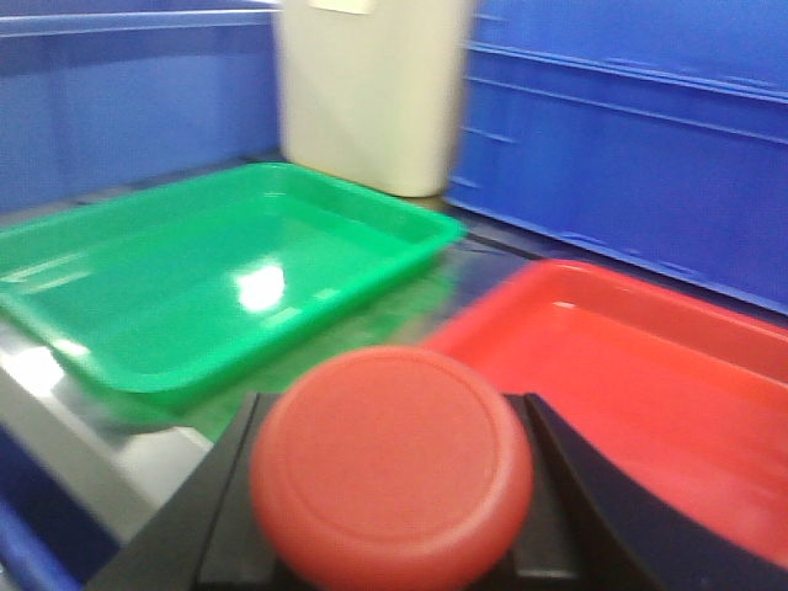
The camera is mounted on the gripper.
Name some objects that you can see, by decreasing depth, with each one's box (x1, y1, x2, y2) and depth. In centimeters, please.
beige plastic container: [277, 0, 475, 197], 63.0 cm
blue plastic bin: [0, 0, 278, 212], 59.4 cm
blue plastic bin: [448, 0, 788, 313], 50.1 cm
green plastic tray: [0, 163, 463, 401], 45.3 cm
red plastic tray: [425, 261, 788, 568], 38.7 cm

